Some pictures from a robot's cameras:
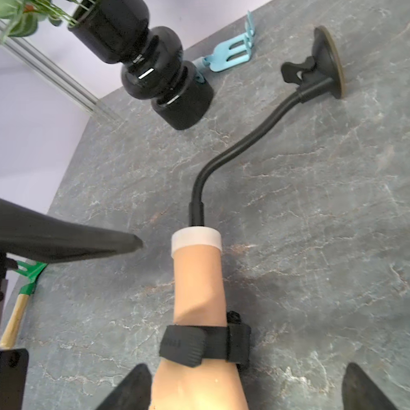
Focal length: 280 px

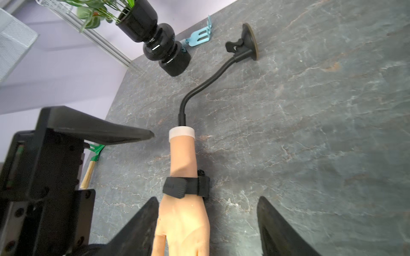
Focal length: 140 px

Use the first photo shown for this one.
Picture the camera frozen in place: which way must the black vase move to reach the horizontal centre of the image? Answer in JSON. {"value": "right"}
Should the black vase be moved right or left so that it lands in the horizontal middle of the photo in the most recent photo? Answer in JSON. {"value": "right"}
